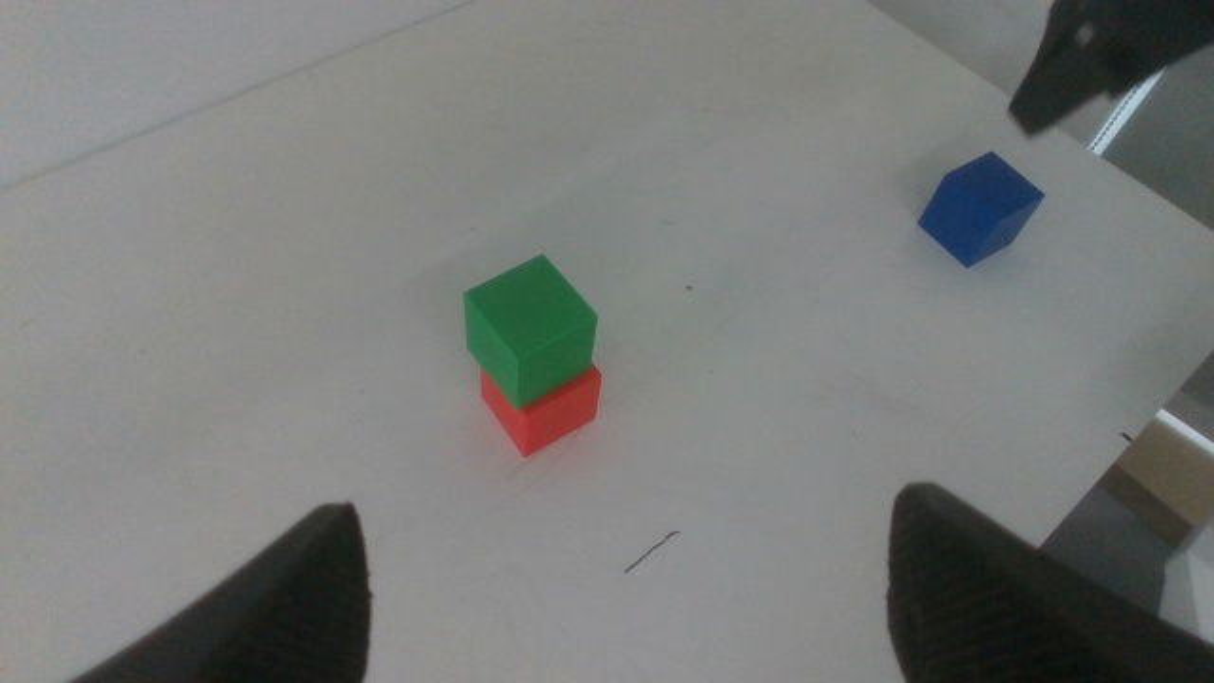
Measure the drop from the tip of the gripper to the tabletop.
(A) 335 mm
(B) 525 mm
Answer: A
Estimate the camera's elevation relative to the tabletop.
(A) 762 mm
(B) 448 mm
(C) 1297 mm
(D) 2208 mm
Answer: B
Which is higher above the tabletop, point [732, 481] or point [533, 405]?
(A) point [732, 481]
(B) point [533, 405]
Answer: B
